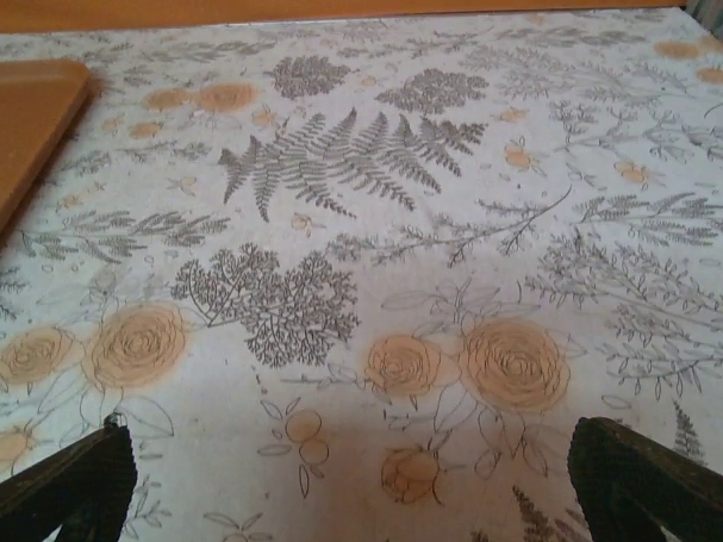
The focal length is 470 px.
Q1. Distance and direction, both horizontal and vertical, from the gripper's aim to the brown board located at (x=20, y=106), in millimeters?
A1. 215 left, 44 up

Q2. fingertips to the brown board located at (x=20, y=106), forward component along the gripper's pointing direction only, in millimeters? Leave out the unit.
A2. 251

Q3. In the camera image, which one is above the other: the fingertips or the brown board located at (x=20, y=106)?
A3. the brown board located at (x=20, y=106)

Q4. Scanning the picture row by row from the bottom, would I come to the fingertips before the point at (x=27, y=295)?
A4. yes

